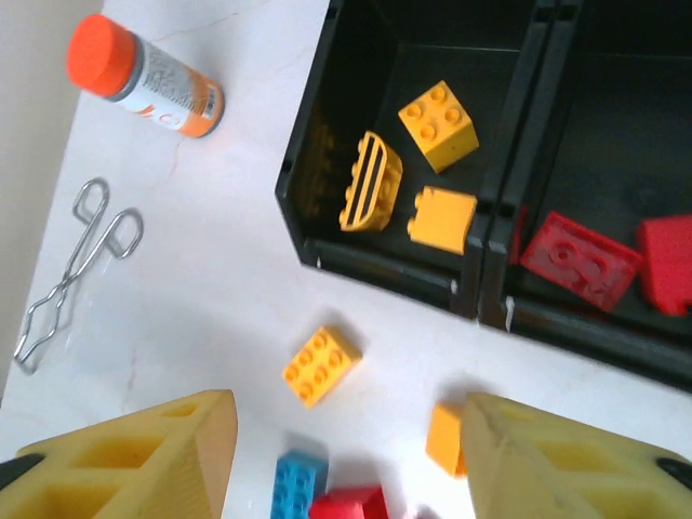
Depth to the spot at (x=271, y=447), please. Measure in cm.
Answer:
32.1 centimetres
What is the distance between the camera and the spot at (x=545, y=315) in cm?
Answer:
20.6 centimetres
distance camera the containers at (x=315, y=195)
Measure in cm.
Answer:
26.4 centimetres
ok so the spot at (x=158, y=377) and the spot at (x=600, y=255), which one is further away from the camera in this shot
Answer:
the spot at (x=158, y=377)
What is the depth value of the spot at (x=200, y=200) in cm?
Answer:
37.9 centimetres
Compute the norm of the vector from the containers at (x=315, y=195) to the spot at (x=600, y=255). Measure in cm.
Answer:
16.1 centimetres
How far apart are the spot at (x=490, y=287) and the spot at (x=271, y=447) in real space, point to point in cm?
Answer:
21.4 centimetres
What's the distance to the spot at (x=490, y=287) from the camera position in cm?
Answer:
20.5 centimetres
